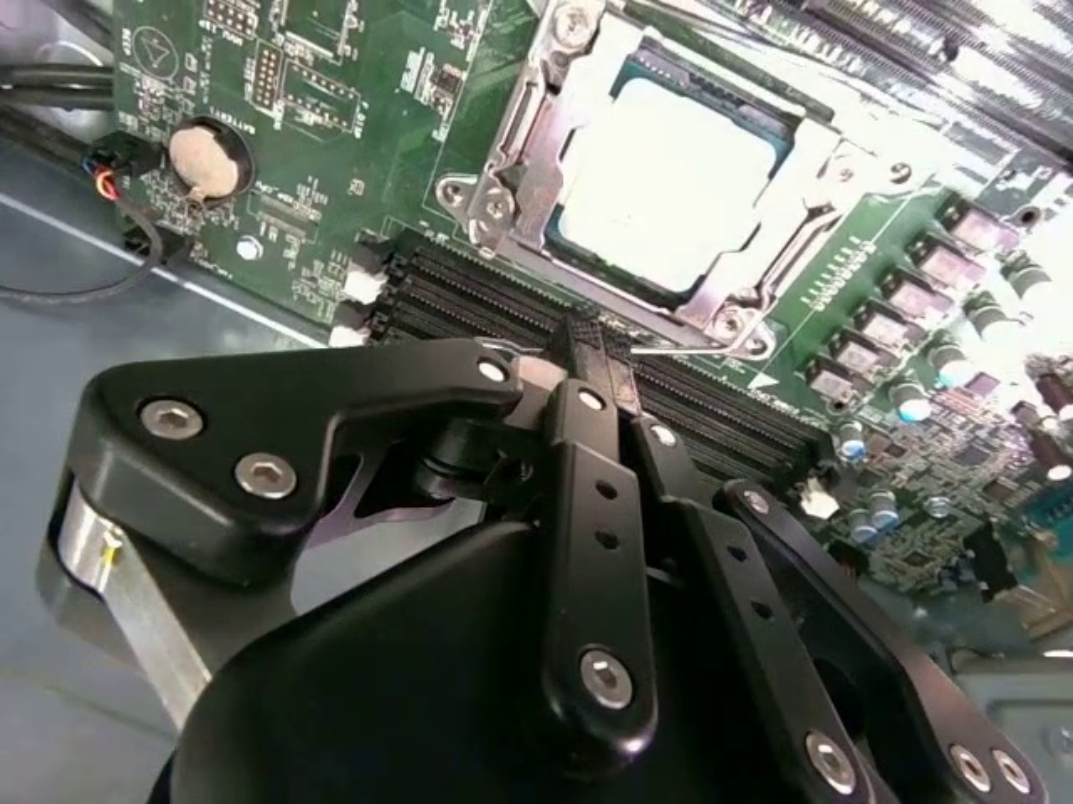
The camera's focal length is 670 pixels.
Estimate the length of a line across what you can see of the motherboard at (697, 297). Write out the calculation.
Actual size ≈ 21.6 cm
Edge pixels: (265, 297), (1053, 297)
Size in pixels = 1053 - 265 = 788 px
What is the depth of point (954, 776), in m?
0.074
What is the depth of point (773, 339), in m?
0.186
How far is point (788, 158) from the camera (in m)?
0.150
